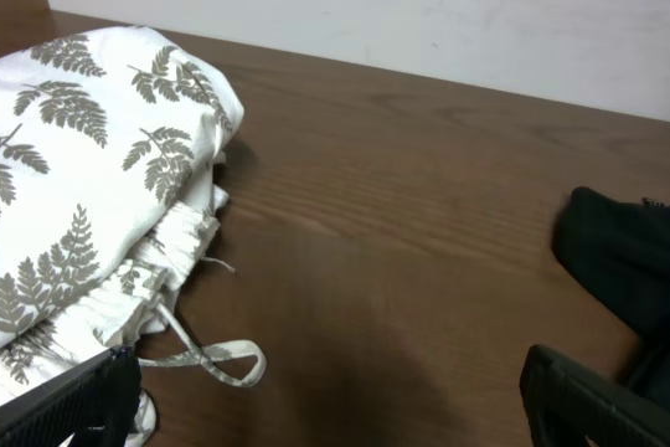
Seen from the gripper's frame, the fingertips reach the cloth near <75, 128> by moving 15.1 centimetres left, 1.8 centimetres up and 17.2 centimetres forward.
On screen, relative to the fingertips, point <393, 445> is lower.
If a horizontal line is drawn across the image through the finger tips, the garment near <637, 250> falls above it.
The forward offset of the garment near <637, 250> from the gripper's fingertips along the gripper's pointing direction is 20.9 centimetres.
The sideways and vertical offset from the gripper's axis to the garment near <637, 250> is 25.2 centimetres right and 8.8 centimetres down.
